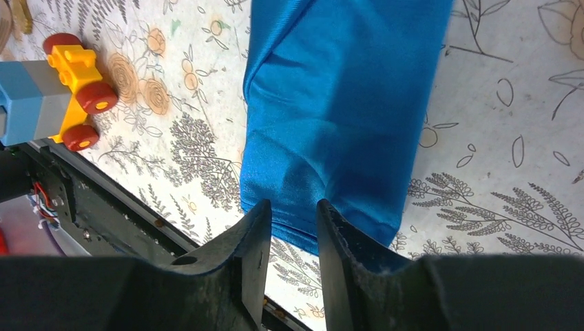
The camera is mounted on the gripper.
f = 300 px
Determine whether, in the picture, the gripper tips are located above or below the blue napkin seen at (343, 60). In the picture, the gripper tips are below the blue napkin seen at (343, 60).
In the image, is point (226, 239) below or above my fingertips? In the image, point (226, 239) is below the fingertips.
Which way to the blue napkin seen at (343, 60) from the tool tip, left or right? To bring the tool in line with the blue napkin, nudge it right.
